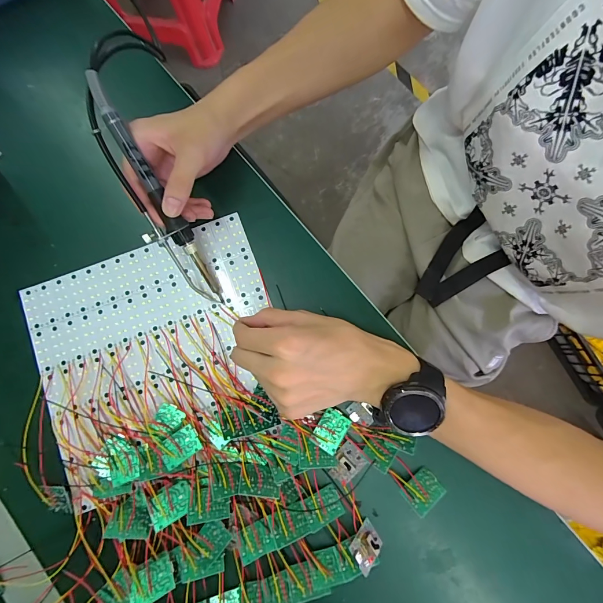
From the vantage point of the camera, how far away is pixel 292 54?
31.9 centimetres

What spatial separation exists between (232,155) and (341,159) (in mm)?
872

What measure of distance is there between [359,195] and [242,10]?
3.684 ft

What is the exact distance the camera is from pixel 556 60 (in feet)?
0.784

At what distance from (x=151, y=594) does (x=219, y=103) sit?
1.414 feet

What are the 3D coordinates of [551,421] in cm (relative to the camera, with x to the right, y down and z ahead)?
(21.2, 10.2, 27.6)

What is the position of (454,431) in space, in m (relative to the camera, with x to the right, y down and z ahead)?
(0.124, 0.106, 0.263)

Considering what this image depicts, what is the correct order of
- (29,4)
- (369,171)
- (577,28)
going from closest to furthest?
1. (577,28)
2. (29,4)
3. (369,171)

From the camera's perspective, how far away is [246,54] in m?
1.185

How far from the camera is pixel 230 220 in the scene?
1.138ft

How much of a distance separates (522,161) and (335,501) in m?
0.363

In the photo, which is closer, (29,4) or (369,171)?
(29,4)

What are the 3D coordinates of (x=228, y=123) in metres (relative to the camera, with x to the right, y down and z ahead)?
(-0.070, -0.170, 0.310)

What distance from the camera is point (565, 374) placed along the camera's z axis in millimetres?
1035

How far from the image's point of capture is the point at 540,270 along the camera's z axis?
1.157ft

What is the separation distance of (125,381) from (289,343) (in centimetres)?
19.4

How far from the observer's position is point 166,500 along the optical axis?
0.283 metres

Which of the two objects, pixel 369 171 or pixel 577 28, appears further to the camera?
pixel 369 171

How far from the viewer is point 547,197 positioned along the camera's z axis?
0.311 metres

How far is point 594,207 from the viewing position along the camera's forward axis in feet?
0.909

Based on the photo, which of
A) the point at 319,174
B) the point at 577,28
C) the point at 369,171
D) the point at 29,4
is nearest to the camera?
the point at 577,28

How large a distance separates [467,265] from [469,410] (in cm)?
23.2

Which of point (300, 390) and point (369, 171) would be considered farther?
point (369, 171)
